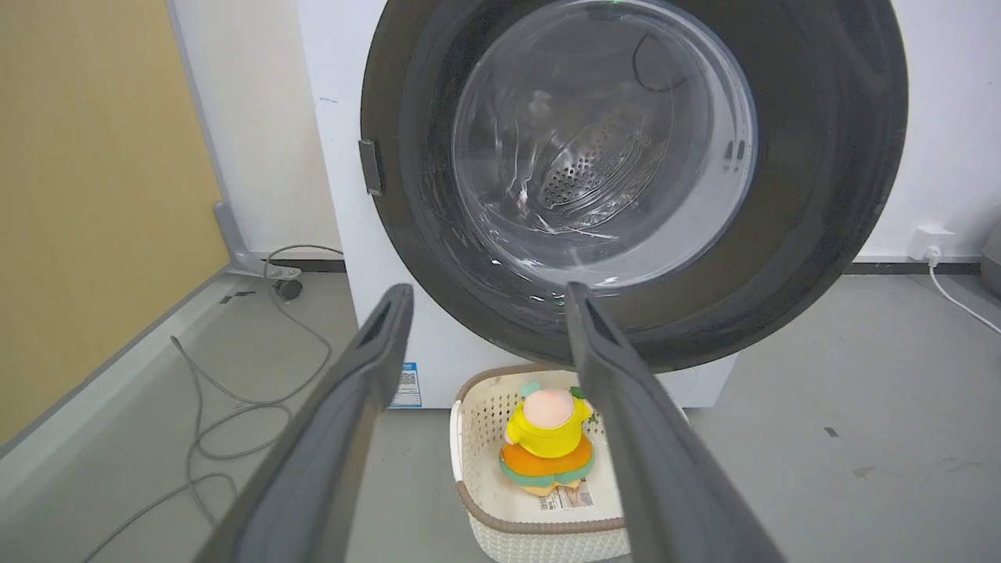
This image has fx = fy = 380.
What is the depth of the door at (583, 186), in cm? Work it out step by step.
Actual size ≈ 49.5 cm
Opposite edges: (367, 186), (892, 186)
Size in pixels = 892 - 367 = 525 px
Depth = focal length × actual size / size in pixels = 380 × 49.5 / 525 = 35.8 cm
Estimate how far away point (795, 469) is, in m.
0.62
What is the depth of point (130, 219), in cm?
76.8
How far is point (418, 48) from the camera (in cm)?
38.0
